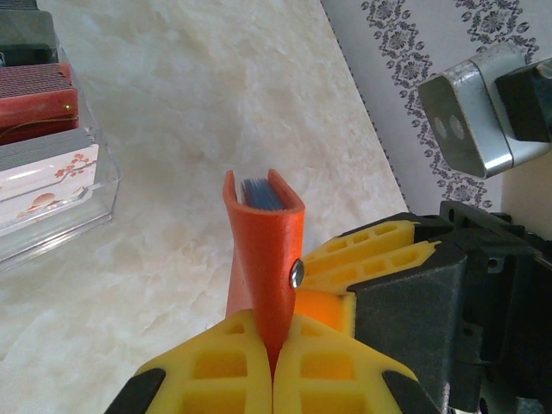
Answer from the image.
what depth is the point at 126,218 at
Give it in inches.

10.0 inches

Has the point at 110,380 got more than 15 inches of space between it and the camera?

No

i need the depth for the point at 214,213
Give it in inches.

12.2 inches

what depth is the point at 228,96 at
Give it in inches.

14.5 inches

I'm checking: the point at 460,167 further than 3.9 inches from the camera?

Yes

Which one is less deep in the scene, the point at 439,292 or the point at 301,273?

The point at 301,273

